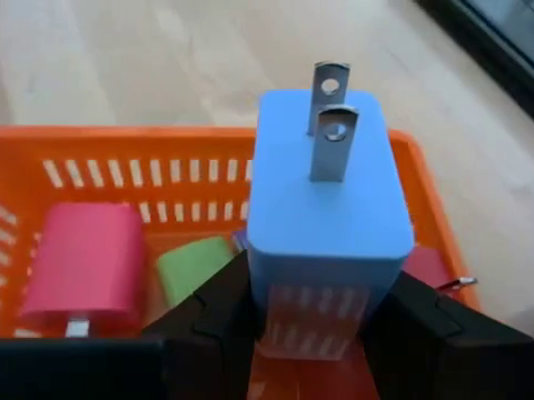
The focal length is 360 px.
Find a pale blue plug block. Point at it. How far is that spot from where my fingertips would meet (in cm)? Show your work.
Where the fingertips would meet: at (302, 263), depth ≈ 10.9 cm
Pale blue plug block: at (328, 231), depth ≈ 6.1 cm
Forward = object depth − fingertip depth = 6.1 − 10.9 = -4.8 cm
Right of the fingertips ≈ 0.0 cm
Down from the fingertips ≈ -1.4 cm
Straight-line distance = √(forward² + right² + down²) = √((-4.8)² + 0.0² + (-1.4)²) = 5.0 cm
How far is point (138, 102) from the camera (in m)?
0.199
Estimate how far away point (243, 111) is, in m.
0.207
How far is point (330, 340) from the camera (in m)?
0.086
